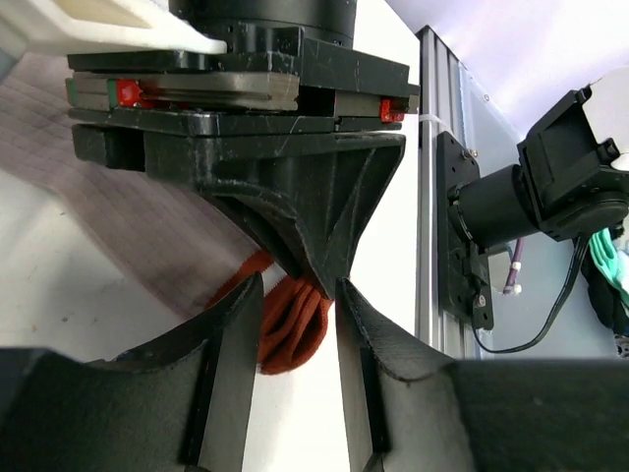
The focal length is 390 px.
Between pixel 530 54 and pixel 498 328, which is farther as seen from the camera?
pixel 530 54

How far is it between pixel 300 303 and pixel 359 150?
7.8 centimetres

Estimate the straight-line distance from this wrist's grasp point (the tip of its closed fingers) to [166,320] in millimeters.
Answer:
60

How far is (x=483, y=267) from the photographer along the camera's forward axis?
34.8 centimetres

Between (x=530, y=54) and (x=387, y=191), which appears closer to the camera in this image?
(x=387, y=191)

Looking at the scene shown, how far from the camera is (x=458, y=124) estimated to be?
1.503ft

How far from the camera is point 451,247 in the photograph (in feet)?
1.066

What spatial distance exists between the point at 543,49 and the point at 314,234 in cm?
53.1

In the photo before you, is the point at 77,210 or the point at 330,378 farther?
the point at 330,378

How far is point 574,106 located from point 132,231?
28.6 centimetres

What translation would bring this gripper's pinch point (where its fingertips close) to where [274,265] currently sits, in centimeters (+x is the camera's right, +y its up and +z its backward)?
(-1.5, 0.3, -5.9)

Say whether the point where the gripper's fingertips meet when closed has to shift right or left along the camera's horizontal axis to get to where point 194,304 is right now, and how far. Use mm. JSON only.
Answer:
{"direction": "left", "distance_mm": 48}

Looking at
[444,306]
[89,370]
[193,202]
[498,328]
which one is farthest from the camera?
[498,328]

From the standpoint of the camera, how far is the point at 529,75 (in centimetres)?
53.6

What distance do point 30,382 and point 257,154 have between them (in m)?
0.067

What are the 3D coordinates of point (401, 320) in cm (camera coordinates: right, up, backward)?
(6.2, -5.7, -26.9)

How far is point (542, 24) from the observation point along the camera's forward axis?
0.476 meters

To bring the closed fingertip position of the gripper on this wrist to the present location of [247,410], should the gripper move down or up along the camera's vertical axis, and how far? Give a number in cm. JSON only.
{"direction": "down", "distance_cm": 3.6}

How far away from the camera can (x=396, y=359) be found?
7.3cm

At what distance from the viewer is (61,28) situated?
6.7 cm

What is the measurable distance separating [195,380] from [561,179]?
285 millimetres

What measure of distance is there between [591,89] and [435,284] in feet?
0.555

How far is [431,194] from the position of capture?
1.148ft

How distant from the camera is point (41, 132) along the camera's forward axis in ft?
0.503

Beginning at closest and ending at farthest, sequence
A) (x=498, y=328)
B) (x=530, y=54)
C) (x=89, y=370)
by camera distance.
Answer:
(x=89, y=370) → (x=498, y=328) → (x=530, y=54)

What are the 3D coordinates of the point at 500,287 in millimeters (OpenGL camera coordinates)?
(191, -50, -389)

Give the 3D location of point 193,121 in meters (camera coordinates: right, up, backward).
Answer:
(-0.024, 0.024, -0.077)
